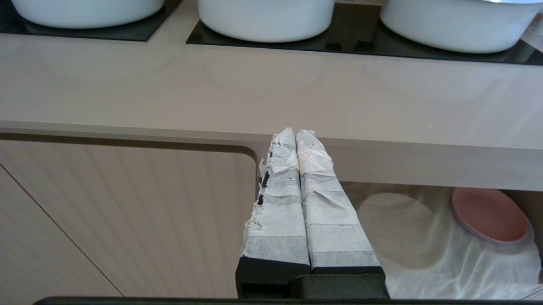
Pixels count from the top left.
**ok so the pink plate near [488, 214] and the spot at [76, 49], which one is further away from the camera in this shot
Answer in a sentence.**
As for the pink plate near [488, 214] and the spot at [76, 49], the farther away is the pink plate near [488, 214].

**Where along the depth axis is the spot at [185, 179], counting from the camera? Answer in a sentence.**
The camera is separated from the spot at [185, 179] by 454 mm.

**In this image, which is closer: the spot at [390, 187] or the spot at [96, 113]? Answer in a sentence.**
Of the spot at [390, 187] and the spot at [96, 113], the lower depth value goes to the spot at [96, 113].

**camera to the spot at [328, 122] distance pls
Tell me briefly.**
The depth of the spot at [328, 122] is 412 mm.

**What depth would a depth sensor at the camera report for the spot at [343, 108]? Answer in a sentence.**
From the viewpoint of this photo, the spot at [343, 108] is 443 mm away.

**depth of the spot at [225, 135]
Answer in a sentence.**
The photo places the spot at [225, 135] at a depth of 389 mm.

